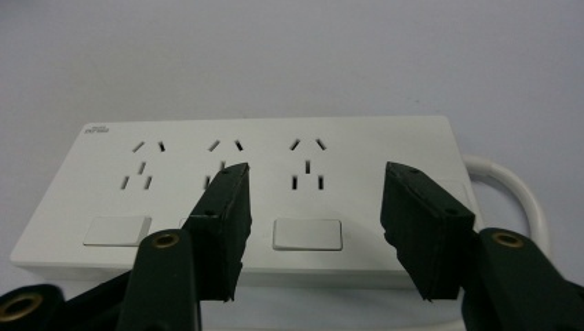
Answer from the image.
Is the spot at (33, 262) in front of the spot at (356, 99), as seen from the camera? yep
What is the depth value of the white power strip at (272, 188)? approx. 144 mm
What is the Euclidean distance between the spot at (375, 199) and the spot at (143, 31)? approx. 268 mm
